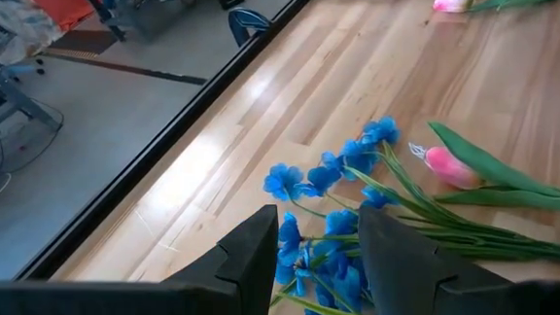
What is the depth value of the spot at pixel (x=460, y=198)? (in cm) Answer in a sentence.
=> It's roughly 23.9 centimeters from the lens.
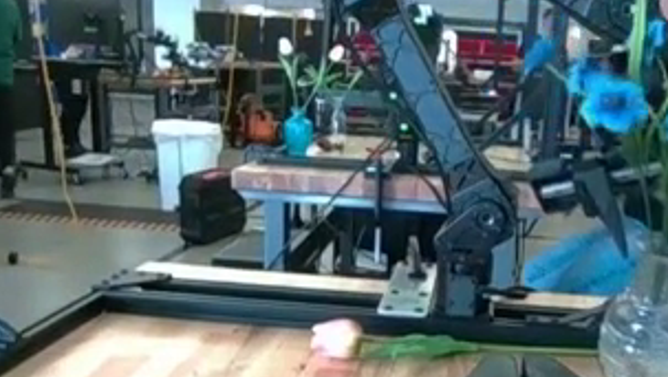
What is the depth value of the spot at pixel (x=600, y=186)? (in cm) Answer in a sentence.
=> It's roughly 57.4 centimeters from the lens.
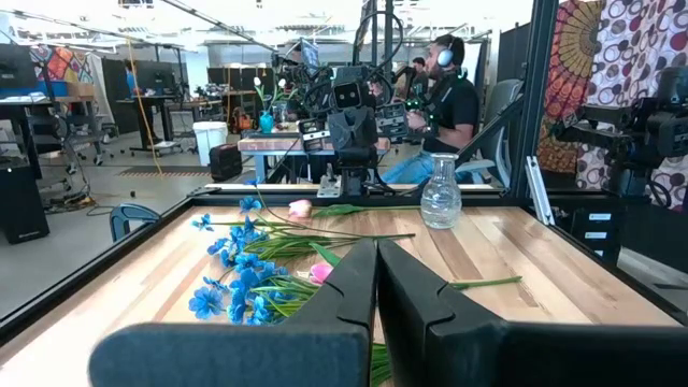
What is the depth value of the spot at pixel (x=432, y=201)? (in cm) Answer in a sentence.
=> It's roughly 63.8 centimeters from the lens.
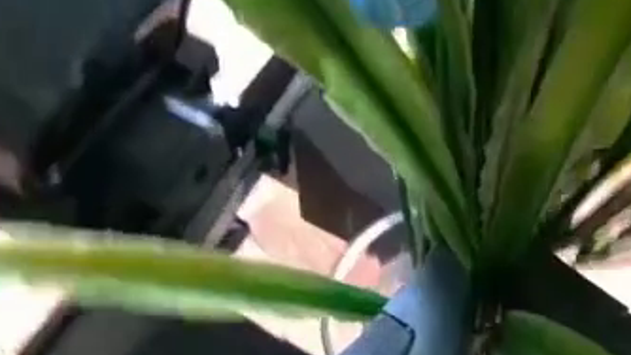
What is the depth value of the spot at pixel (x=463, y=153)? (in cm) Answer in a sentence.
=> It's roughly 9.5 centimeters from the lens.
